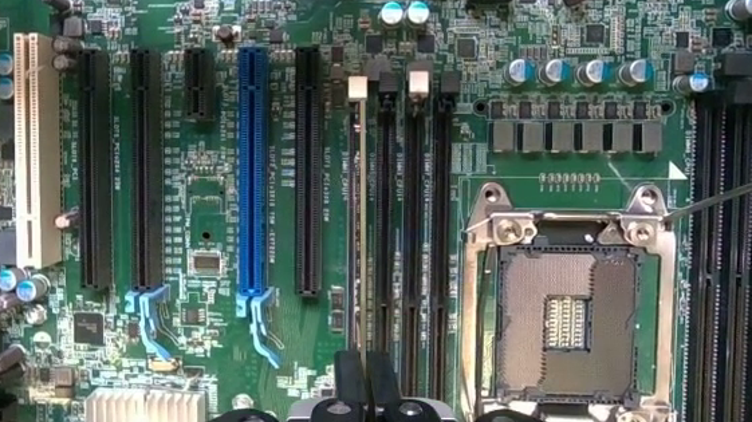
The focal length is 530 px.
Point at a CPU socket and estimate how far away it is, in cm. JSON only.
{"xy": [563, 319], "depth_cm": 19.4}
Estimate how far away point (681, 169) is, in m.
0.190
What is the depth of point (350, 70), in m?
0.197
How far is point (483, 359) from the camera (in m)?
0.196
